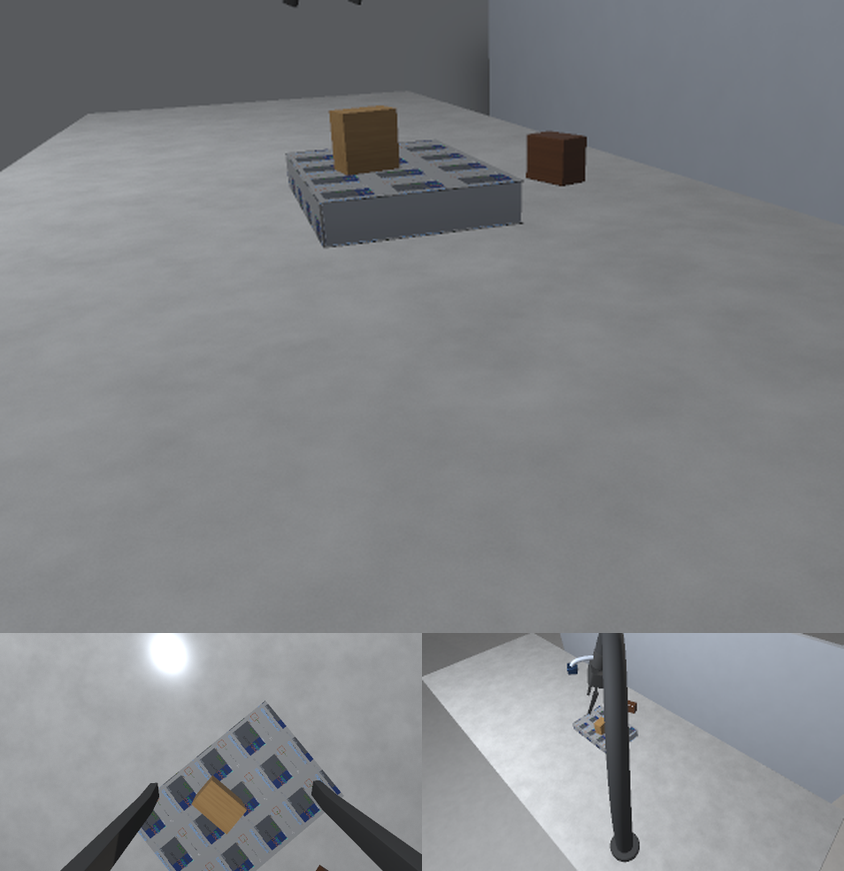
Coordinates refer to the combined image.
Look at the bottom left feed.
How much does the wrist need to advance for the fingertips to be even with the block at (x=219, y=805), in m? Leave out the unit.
0.068
